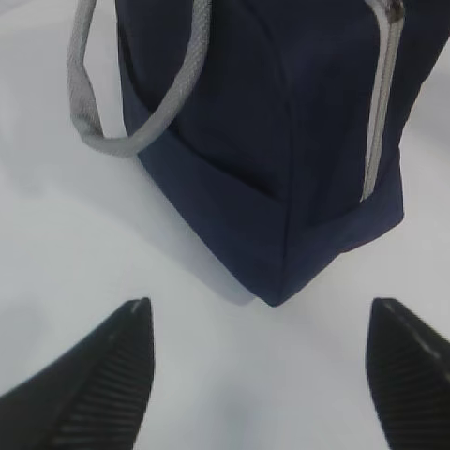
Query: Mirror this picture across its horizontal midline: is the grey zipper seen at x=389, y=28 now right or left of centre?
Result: Right
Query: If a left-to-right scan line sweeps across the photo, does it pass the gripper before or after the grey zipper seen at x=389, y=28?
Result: Before
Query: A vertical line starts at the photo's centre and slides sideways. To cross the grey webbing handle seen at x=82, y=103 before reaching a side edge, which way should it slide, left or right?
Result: Left
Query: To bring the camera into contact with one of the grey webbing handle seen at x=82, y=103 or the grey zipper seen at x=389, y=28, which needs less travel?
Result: The grey zipper
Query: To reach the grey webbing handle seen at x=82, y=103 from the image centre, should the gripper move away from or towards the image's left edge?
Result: Towards
